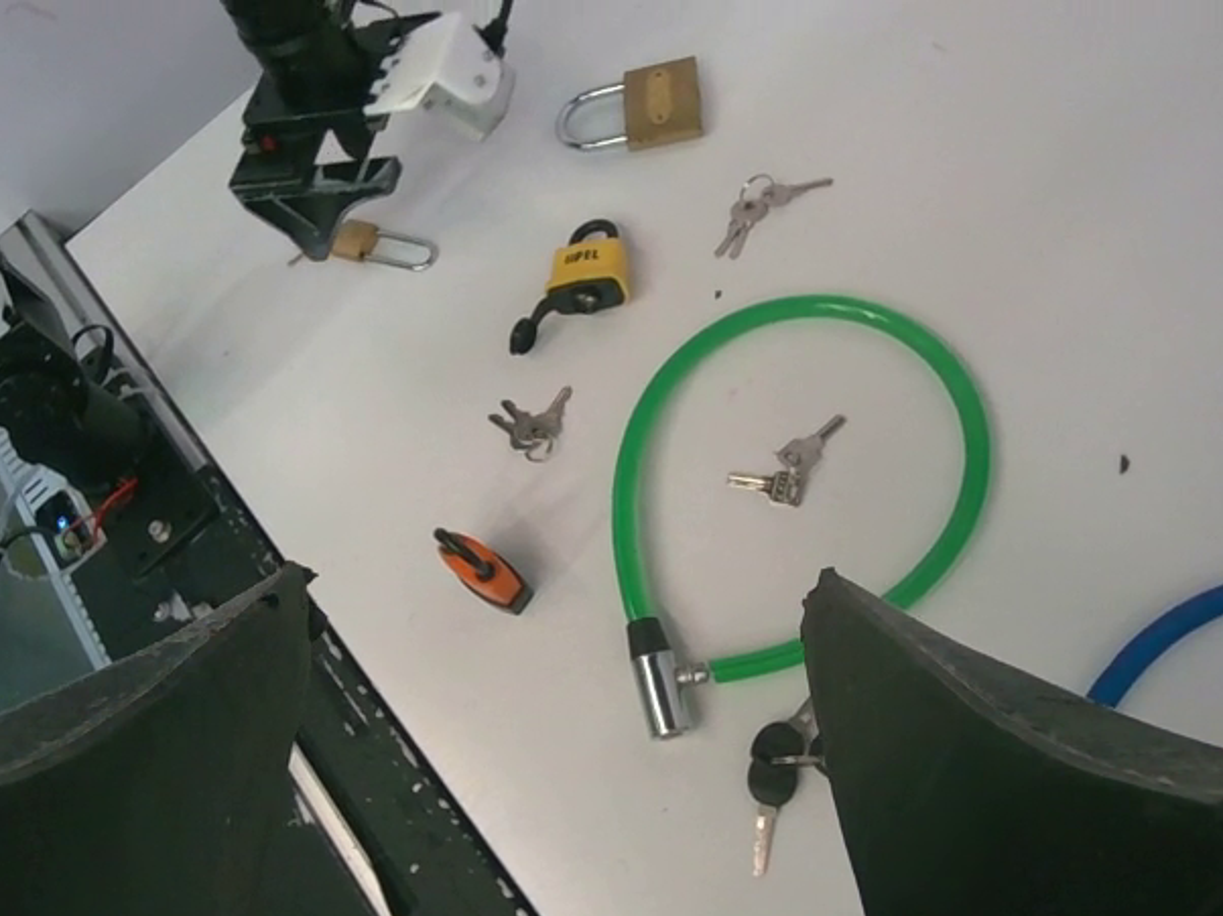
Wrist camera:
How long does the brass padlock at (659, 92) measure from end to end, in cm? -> 10.4 cm
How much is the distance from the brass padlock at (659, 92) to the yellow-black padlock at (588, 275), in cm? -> 15.9 cm
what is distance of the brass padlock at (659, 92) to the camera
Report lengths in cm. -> 58.2 cm
